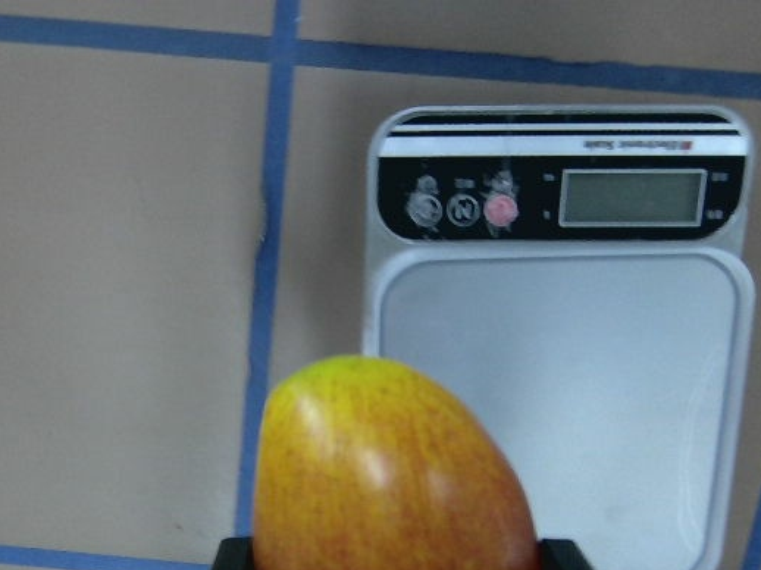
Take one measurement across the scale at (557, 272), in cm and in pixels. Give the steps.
Physical size ≈ 15.9 cm
Opposite edges: (365, 351), (747, 351)
Size in the image = 747 - 365 = 382 px
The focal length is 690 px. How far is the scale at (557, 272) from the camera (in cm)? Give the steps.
Depth = focal length · physical size / size in the image = 690 · 15.9 / 382 = 28.7 cm
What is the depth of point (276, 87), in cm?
28.1
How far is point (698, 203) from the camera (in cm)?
26.9
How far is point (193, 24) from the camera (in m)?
0.27
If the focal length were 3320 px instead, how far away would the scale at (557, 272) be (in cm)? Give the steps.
Depth = focal length · physical size / size in the image = 3320 · 15.9 / 382 = 138.2 cm
